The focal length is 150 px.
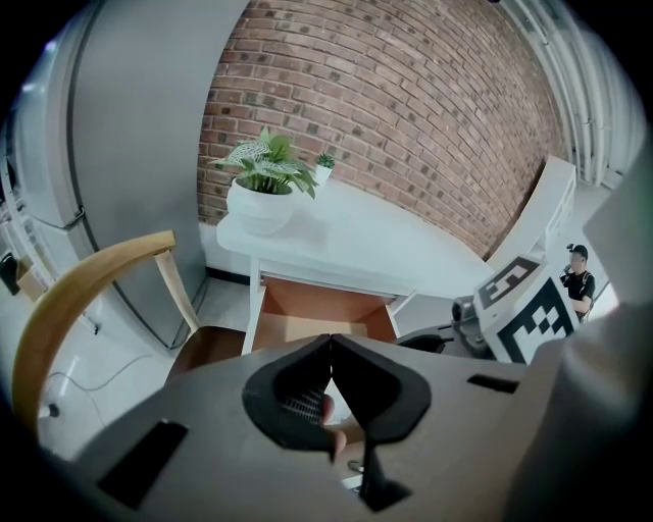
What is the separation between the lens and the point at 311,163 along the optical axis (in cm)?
60.3

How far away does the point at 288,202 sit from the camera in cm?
12.5

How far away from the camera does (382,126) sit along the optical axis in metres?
0.521

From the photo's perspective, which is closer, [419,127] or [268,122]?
[268,122]

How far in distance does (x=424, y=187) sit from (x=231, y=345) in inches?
40.82

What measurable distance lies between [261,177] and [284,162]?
24 mm

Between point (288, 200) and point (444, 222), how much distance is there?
1.089 metres

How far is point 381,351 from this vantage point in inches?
2.93

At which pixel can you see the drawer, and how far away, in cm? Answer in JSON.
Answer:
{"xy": [305, 327], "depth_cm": 34.5}

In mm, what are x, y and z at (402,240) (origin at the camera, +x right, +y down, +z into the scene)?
(150, -41, 297)

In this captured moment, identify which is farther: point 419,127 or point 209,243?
point 209,243

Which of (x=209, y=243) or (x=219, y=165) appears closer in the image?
(x=219, y=165)

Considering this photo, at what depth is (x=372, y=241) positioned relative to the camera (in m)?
0.228

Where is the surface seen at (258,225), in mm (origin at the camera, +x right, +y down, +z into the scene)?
(-61, -30, 124)

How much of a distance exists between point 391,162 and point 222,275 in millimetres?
1161

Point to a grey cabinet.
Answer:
(134, 153)

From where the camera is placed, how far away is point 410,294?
12.24 inches

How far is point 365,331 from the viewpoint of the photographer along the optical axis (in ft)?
1.298

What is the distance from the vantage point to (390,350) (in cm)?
7.4

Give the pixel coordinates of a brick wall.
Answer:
(409, 112)
